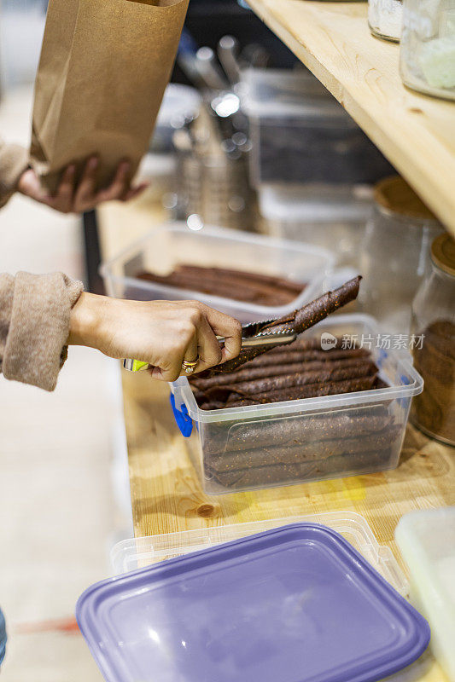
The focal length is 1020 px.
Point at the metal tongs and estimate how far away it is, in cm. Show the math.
Pixel: (247, 342)
Edges: (123, 366), (294, 332)
Size in pixels = sqrt((294 - 123)^2 + (366 - 332)^2) = 174 px
Real size: about 18.4 cm
Depth = focal length * real size / size in pixels = 1020 * 18.4 / 174 = 107.9 cm
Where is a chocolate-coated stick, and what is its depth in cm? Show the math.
Pixel: (296, 322)
Edges: (204, 375), (361, 278)
Size in pixels = sqrt((361 - 204)^2 + (375 - 278)^2) = 185 px
Real size: about 19.8 cm
Depth = focal length * real size / size in pixels = 1020 * 19.8 / 185 = 109.2 cm
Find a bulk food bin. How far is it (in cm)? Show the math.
Pixel: (304, 425)
Edges: (191, 459), (422, 388)
Size in pixels = sqrt((422 - 191)^2 + (459 - 388)^2) = 242 px
Real size: about 26.6 cm
Depth = focal length * real size / size in pixels = 1020 * 26.6 / 242 = 112.1 cm
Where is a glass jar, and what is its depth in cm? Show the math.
Pixel: (394, 253)
Edges: (386, 332), (403, 180)
Size in pixels = sqrt((403 - 386)^2 + (332 - 180)^2) = 153 px
Real size: about 22.1 cm
Depth = focal length * real size / size in pixels = 1020 * 22.1 / 153 = 147.3 cm
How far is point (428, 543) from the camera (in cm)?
98.4
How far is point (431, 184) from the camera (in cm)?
79.7
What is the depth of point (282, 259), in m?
1.569
